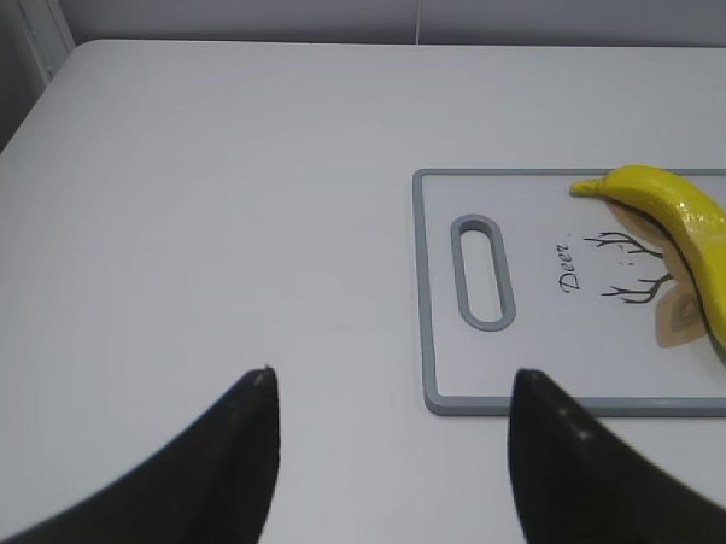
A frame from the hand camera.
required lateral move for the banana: right
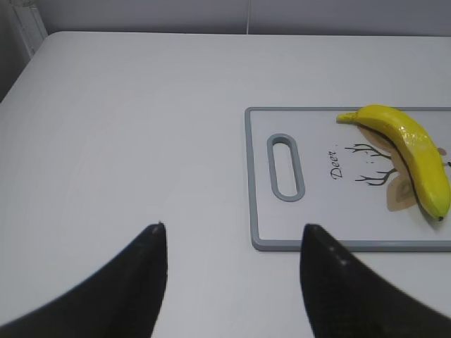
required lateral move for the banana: right
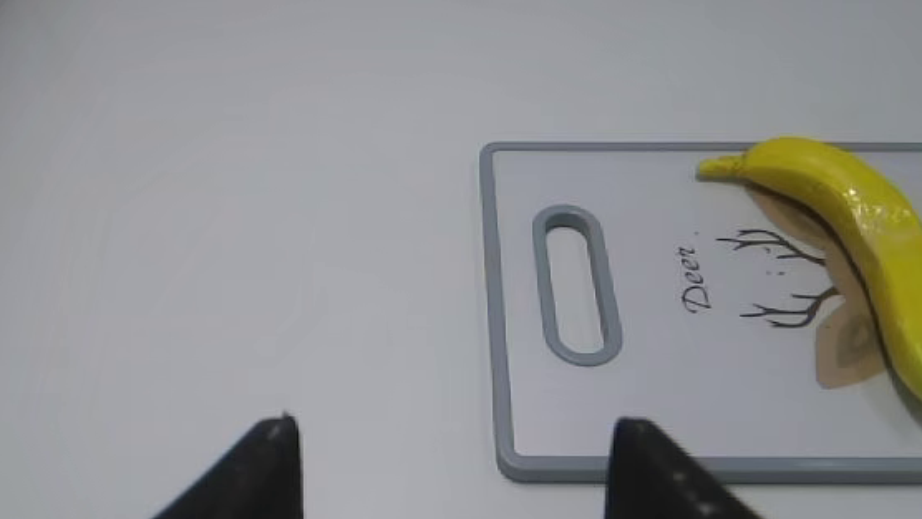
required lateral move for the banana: right
